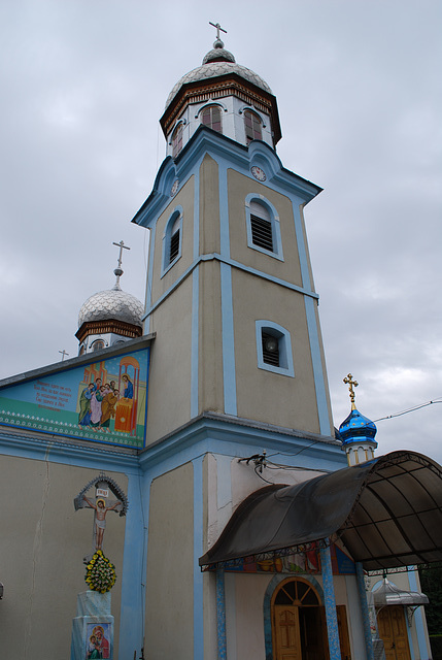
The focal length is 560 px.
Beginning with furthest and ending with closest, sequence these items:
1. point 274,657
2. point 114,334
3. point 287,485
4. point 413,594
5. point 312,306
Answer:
point 114,334, point 413,594, point 312,306, point 287,485, point 274,657

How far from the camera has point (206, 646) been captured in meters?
8.28

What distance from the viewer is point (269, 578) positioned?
9.27m

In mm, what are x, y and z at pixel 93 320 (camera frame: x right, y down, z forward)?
(-5256, -403, 23000)

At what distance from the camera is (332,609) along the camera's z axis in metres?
7.45

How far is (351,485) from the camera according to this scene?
24.4 feet

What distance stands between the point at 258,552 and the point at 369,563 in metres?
3.79

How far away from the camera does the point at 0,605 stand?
9.45 meters

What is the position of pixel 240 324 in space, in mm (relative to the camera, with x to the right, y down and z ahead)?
(412, -119, 11766)

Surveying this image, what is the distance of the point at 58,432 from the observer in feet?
36.7

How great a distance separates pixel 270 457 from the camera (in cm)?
1059

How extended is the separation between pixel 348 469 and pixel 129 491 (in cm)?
535

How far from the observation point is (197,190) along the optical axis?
13484 millimetres

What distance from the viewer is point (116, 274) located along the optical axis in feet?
85.0

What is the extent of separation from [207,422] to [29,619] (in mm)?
4531

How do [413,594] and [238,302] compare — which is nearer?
[238,302]

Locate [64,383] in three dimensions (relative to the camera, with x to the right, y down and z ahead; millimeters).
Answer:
(-3291, 1115, 11750)

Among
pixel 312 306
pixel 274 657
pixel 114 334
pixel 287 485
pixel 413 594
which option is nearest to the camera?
pixel 274 657

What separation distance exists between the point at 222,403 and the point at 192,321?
7.04 ft

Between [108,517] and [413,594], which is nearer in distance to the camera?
[108,517]

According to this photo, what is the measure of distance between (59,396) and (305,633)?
6.73 meters

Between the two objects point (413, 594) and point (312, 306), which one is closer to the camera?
point (312, 306)

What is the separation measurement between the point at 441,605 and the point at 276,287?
26.0m
